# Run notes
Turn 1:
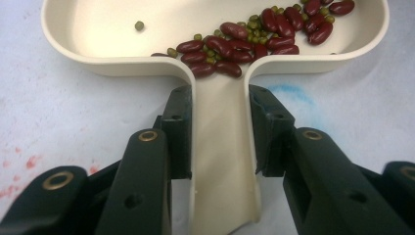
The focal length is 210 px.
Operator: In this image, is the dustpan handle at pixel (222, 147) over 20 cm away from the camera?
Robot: Nope
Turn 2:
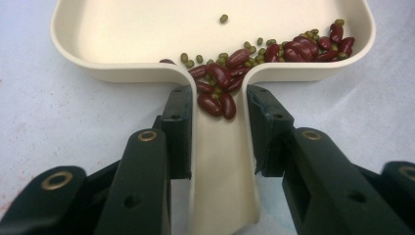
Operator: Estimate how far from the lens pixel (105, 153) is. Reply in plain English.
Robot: It's about 11 cm away.
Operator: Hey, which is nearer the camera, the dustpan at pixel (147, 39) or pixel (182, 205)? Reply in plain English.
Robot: Pixel (182, 205) sits closer.
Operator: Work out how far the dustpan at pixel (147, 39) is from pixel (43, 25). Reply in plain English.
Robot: Straight line: 7 cm.
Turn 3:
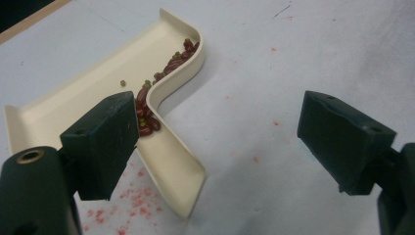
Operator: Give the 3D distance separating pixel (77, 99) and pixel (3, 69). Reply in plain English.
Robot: 14 cm or so.
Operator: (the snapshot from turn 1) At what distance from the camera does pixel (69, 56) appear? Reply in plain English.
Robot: Somewhere near 9 cm.
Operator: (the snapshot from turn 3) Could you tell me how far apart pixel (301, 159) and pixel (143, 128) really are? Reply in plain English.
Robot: Estimated: 11 cm.
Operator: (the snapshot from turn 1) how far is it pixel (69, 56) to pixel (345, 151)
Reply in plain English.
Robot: approx 14 cm
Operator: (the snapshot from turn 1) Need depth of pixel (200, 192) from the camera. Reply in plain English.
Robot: 10 cm.
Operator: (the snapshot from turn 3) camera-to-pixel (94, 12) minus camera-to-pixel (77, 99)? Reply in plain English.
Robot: Around 9 cm, I think.
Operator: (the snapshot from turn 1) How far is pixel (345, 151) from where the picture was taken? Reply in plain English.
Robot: It's roughly 11 cm from the lens.
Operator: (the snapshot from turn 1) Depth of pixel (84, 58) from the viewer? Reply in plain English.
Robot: 9 cm, roughly.
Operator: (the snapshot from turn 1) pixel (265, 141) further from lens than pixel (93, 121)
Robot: Nope
